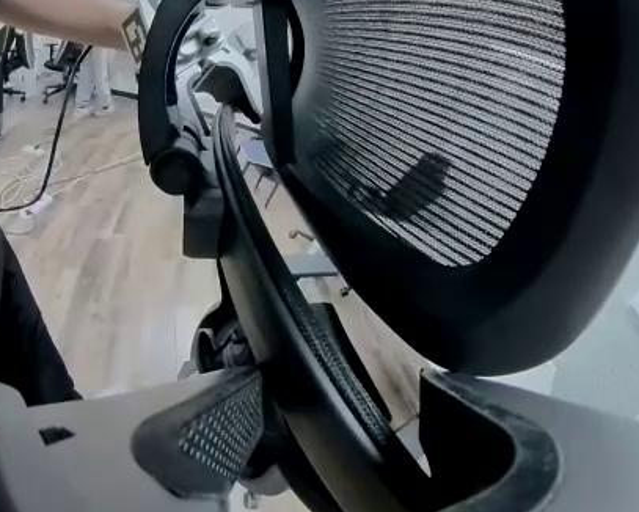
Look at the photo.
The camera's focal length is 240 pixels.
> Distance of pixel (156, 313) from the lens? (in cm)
91.6
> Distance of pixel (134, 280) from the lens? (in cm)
95.8
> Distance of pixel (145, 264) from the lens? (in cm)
104.2
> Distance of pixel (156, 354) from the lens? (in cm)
80.3
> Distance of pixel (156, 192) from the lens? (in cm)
140.3
